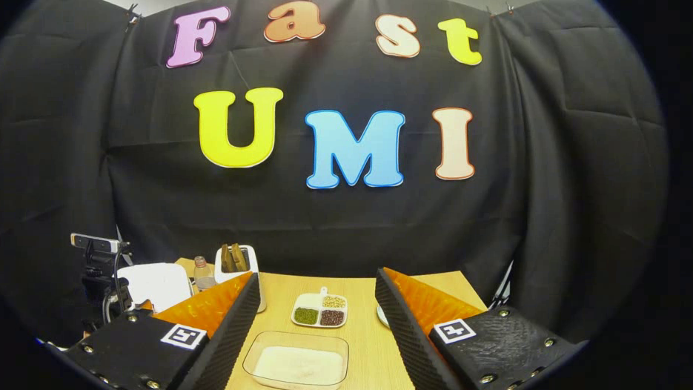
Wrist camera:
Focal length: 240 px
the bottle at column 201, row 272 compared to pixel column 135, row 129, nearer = the bottle at column 201, row 272
